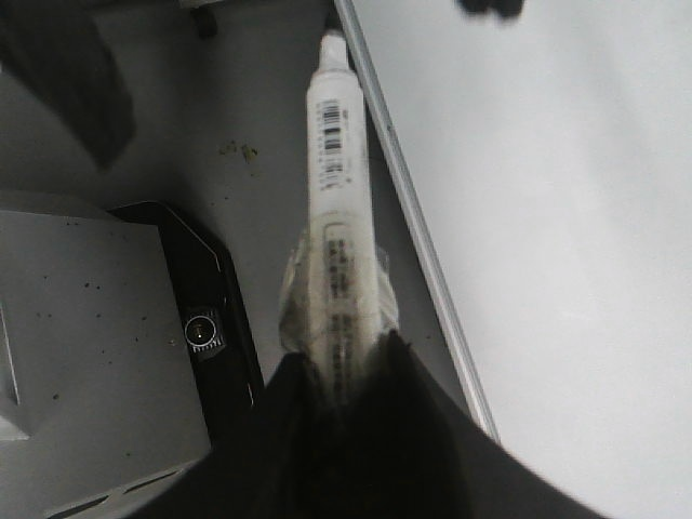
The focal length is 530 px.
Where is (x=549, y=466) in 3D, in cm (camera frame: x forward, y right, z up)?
(35.7, 13.4, -14.6)

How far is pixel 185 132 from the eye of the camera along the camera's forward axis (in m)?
0.973

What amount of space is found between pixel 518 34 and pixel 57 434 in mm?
513

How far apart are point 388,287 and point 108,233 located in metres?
0.625

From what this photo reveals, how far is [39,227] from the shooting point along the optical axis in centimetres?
55.4

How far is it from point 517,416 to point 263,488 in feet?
1.125

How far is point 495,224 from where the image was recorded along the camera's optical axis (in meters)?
0.364

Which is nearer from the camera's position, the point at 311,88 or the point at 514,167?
the point at 311,88

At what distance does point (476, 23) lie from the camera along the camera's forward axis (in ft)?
1.169

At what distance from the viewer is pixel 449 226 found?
0.391m

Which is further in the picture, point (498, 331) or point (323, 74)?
point (498, 331)

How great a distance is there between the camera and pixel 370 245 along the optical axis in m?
0.130

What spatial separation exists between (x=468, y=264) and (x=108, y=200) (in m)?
0.759

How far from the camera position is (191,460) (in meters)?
0.715

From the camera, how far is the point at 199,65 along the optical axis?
0.989 meters

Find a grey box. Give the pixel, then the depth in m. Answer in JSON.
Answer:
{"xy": [87, 323], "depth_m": 0.581}

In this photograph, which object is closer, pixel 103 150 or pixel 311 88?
pixel 311 88

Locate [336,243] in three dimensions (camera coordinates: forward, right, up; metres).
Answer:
(0.127, -0.003, 0.001)
